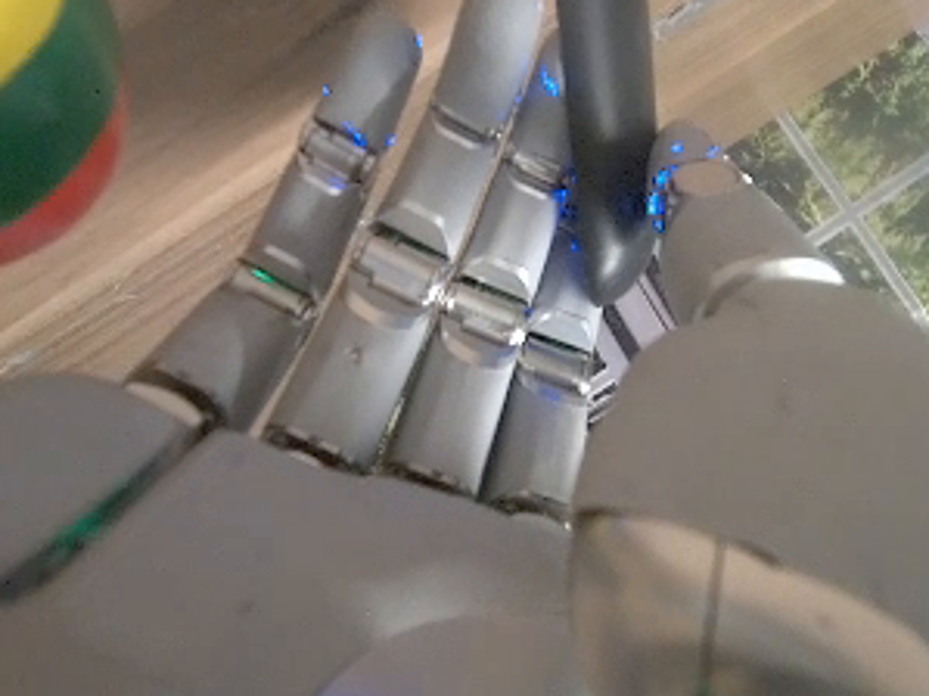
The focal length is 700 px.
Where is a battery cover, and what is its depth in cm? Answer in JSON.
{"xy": [607, 54], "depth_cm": 12.0}
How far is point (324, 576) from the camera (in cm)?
6.2
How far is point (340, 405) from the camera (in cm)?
10.5
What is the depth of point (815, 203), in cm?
52.4
